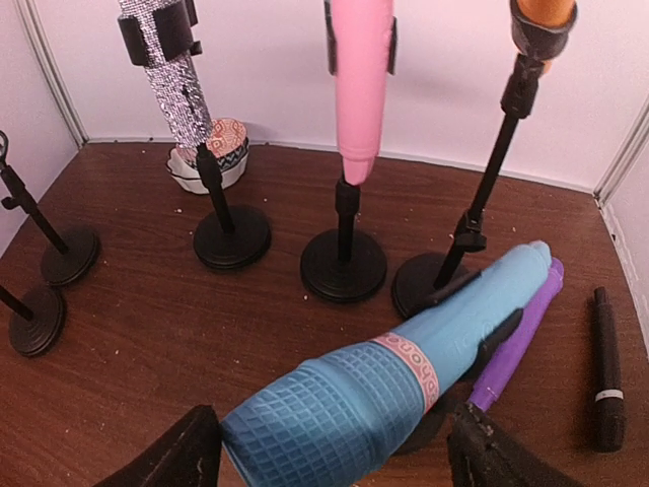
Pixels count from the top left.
Along the image's vertical axis, the pink microphone at x=360, y=81 is displaced from the purple microphone at x=522, y=340 in this direction: up.
Looking at the gripper, you'd find the orange-mic stand at x=487, y=192 off to the right in this shot.
If the purple microphone at x=522, y=340 were picked up and set down at the pink microphone at x=360, y=81, it would have traveled across the image to the left.
the depth move for the orange-mic stand at x=487, y=192 to reach the pink microphone at x=360, y=81, relative to the camera, is closer
